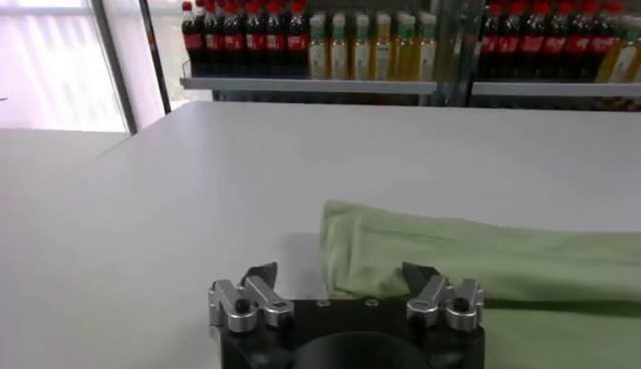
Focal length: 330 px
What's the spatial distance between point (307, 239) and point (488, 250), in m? Somewhere around 0.160 m.
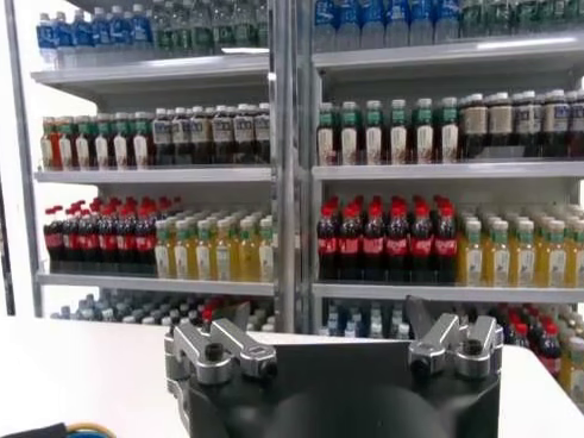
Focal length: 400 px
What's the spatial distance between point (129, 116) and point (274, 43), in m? Somewhere around 0.590 m.
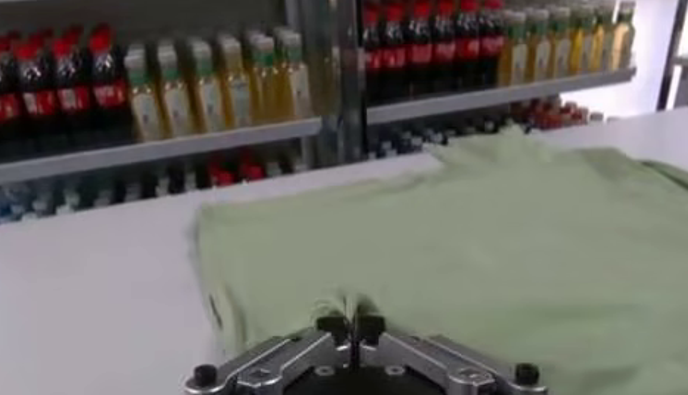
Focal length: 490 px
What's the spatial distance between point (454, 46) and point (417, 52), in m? Somewhere around 0.104 m.
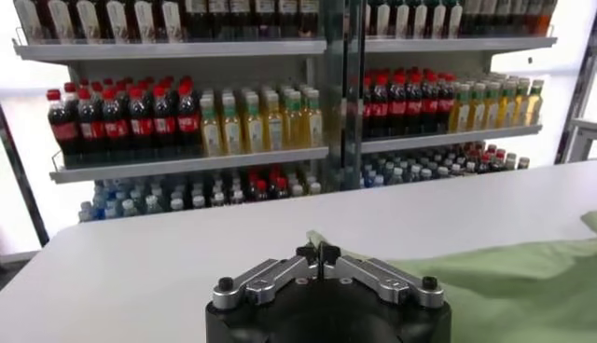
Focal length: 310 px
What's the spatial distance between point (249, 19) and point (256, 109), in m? Somewhere around 0.282 m.
